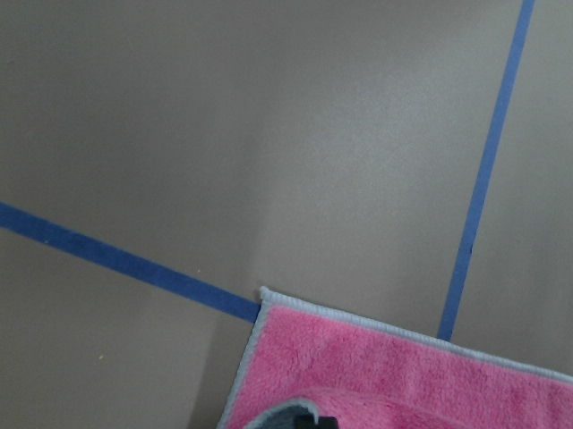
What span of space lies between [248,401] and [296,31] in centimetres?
20.6

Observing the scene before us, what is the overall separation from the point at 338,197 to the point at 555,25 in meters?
0.229

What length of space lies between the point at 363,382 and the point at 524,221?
156 mm

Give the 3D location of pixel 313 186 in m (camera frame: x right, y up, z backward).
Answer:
(0.015, 0.017, -0.236)

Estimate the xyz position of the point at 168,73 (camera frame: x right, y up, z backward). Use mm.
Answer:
(-62, 75, -217)

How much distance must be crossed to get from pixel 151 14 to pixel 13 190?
113 millimetres

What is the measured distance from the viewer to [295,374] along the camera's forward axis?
215mm

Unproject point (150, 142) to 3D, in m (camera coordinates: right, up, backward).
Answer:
(-0.069, 0.037, -0.210)

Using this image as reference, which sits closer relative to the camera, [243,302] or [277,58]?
[243,302]

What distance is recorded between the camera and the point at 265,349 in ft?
0.700

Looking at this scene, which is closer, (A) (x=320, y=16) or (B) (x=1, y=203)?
(B) (x=1, y=203)

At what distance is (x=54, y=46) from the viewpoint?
202 mm

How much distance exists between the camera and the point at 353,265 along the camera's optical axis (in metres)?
0.237

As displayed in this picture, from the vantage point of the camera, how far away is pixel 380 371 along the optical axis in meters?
0.232

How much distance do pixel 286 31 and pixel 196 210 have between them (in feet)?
0.385

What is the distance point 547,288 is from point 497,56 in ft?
0.535

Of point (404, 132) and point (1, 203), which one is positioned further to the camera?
point (404, 132)

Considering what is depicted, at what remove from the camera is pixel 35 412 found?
182 millimetres

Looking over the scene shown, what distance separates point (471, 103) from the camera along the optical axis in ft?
0.911

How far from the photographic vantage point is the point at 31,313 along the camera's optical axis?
7.31 inches

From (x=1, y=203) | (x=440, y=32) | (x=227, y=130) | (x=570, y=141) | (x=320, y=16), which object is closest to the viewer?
(x=1, y=203)

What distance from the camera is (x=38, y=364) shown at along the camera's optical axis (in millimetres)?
184

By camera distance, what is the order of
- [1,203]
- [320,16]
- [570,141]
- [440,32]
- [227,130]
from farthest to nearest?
[570,141] > [440,32] > [320,16] > [227,130] > [1,203]
